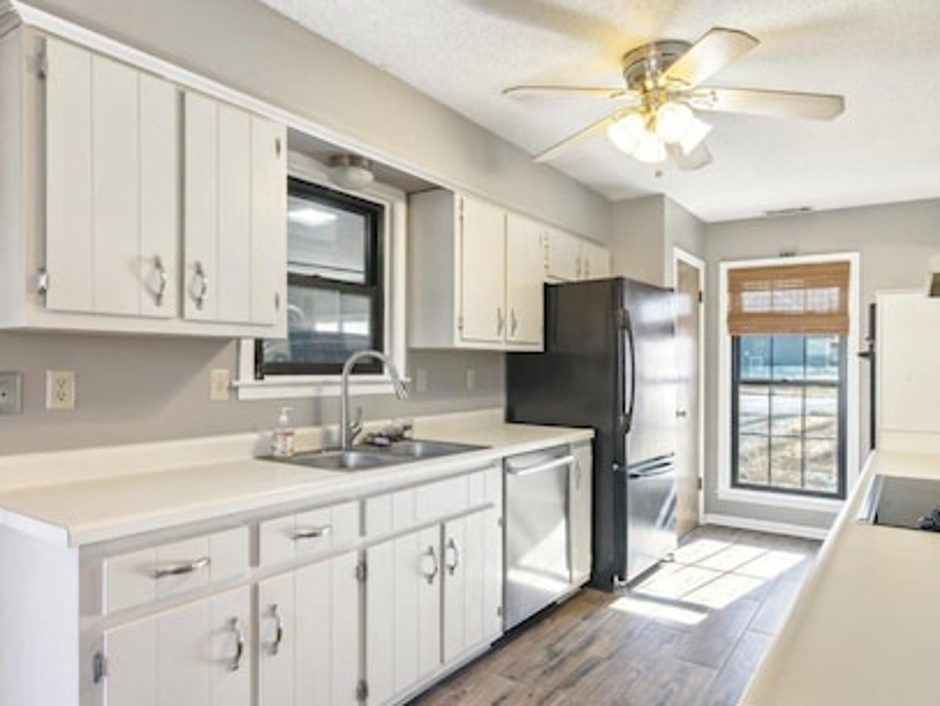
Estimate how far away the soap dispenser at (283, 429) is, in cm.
260.5
